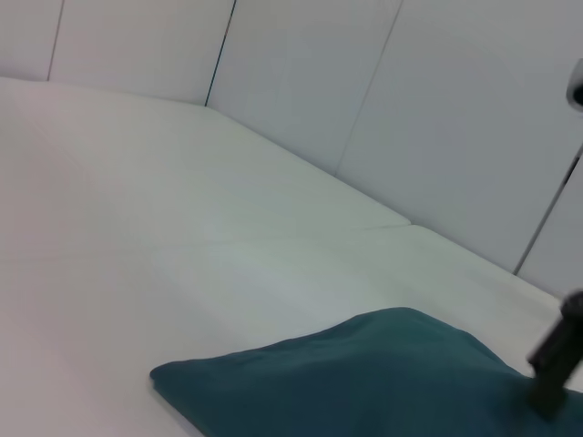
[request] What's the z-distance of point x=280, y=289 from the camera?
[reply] The z-distance from the camera to point x=280, y=289 is 55.2 cm.
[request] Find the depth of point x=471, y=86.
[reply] The z-distance from the camera to point x=471, y=86 is 91.4 cm.
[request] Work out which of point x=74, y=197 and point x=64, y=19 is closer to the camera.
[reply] Weighing point x=74, y=197 against point x=64, y=19 for camera distance, the nearer is point x=74, y=197.
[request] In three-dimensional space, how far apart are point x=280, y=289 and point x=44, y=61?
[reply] Measured point to point, point x=280, y=289 and point x=44, y=61 are 68.2 cm apart.
